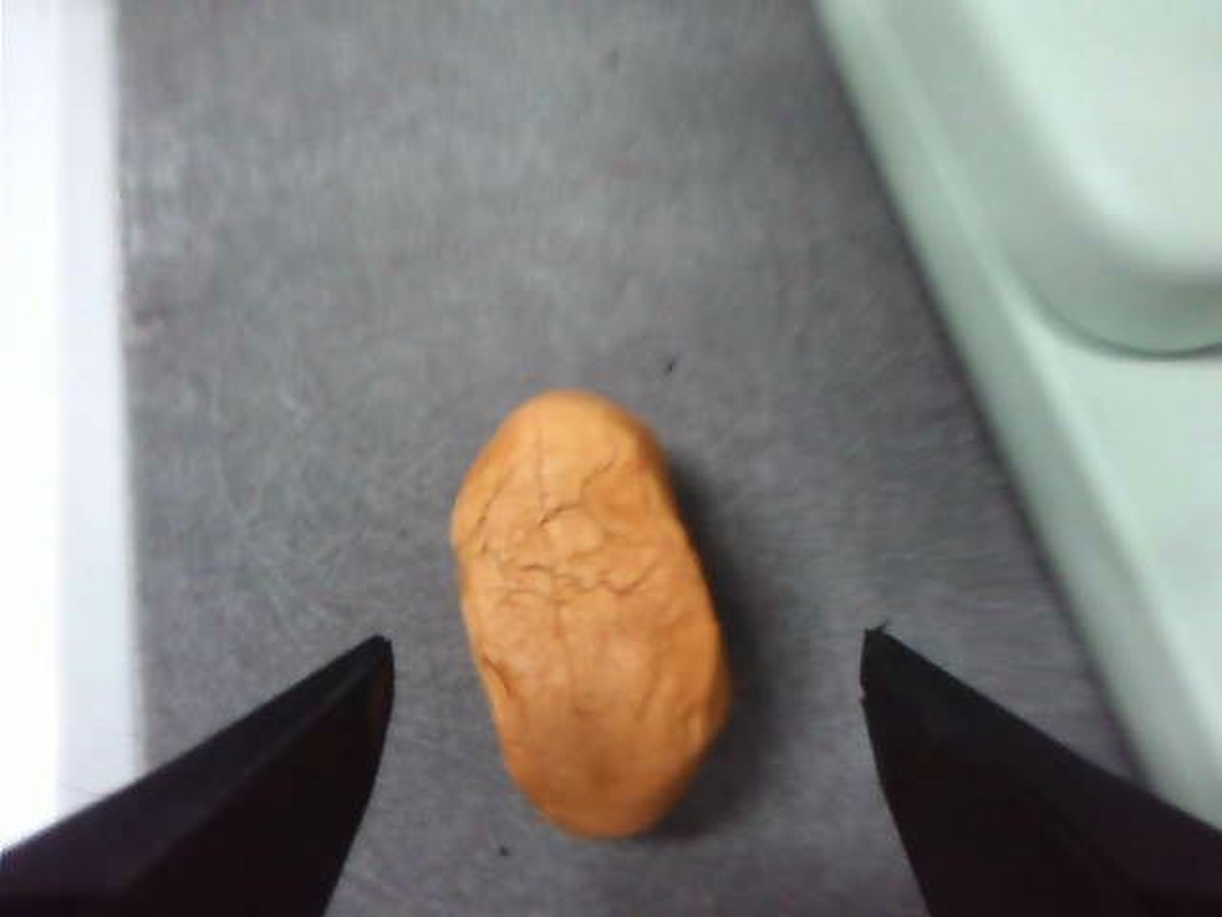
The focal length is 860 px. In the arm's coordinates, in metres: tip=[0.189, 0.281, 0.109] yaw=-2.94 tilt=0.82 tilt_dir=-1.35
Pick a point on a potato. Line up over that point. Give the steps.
Potato: pixel (589, 608)
Going straight down, the gripper lands at: (632, 706)
Gap right in the image ~ -0.009 m
Gap up in the image ~ 0.018 m
Image right, in the arm's axes = (cos(yaw), sin(yaw)) = (cos(-2.94), sin(-2.94)) = (-0.980, -0.200)
Image up, in the arm's axes = (-sin(yaw), cos(yaw)) = (0.200, -0.980)
Move = gap right * image right + gap up * image up = -0.009 * (-0.980, -0.200) + 0.018 * (0.200, -0.980) = (0.012, -0.016) m
Goal = tip + move = (0.189, 0.281) + (0.012, -0.016) = (0.201, 0.265) m
Distance to move = sqrt(0.012**2 + (-0.016)**2) = 0.02000 m
Lined up before the move (within 0.02 m)? 0.02000 >= 0.02, so no
